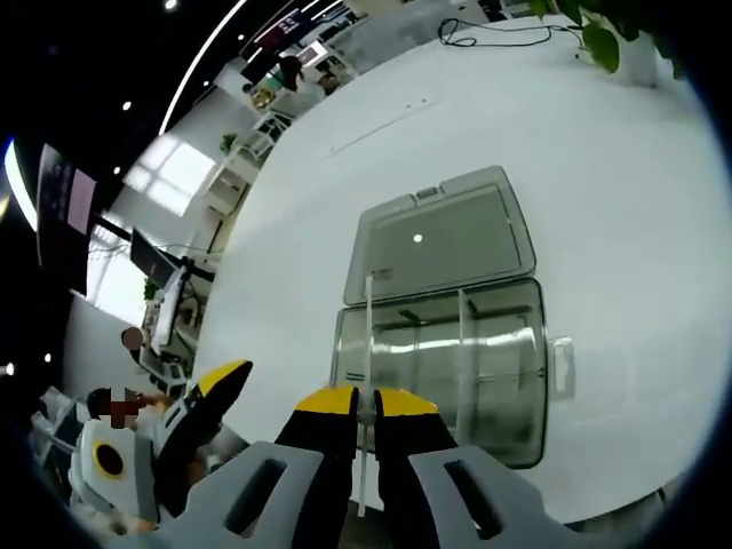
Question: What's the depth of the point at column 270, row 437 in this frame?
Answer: Approximately 0.264 metres

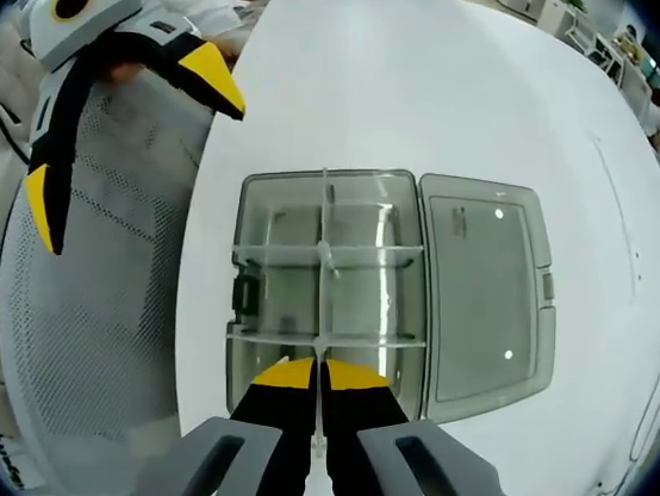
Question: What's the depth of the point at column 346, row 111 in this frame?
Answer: Approximately 0.228 metres

